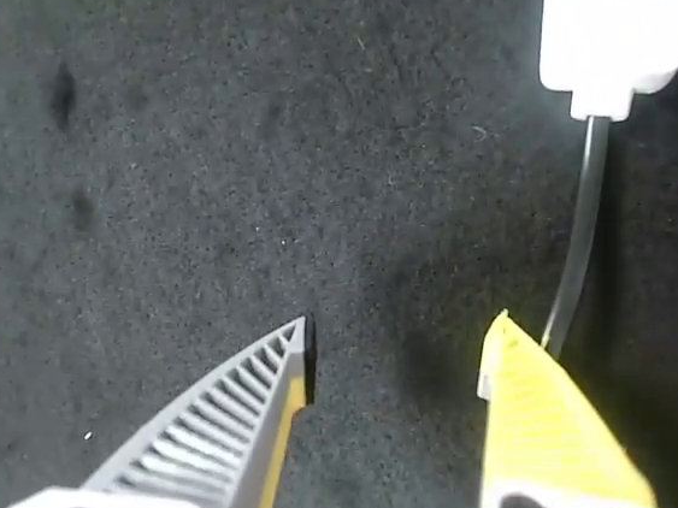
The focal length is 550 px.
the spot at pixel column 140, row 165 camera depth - 17.6 cm
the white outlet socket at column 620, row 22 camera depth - 11.1 cm
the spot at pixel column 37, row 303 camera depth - 18.7 cm
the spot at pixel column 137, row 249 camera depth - 17.4 cm
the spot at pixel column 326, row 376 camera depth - 14.9 cm
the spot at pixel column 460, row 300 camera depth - 13.9 cm
